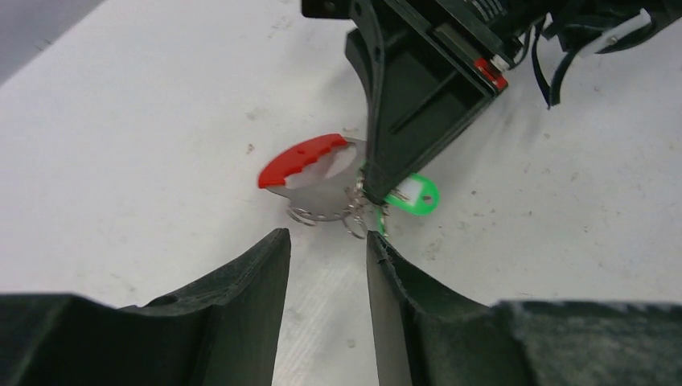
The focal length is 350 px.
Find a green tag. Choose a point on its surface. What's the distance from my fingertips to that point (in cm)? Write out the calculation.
Where the fingertips would meet: at (327, 236), depth: about 14.9 cm
Green tag: at (415, 196), depth: about 19.0 cm
Forward = object depth - fingertip depth = 19.0 - 14.9 = 4.1 cm
Right of the fingertips: about 4.7 cm
Down from the fingertips: about -1.7 cm
Total distance = sqrt(forward^2 + right^2 + down^2) = sqrt(4.1^2 + 4.7^2 + (-1.7)^2) = 6.5 cm
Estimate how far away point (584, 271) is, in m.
0.282
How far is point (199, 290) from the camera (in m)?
0.082
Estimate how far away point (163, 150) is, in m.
0.341
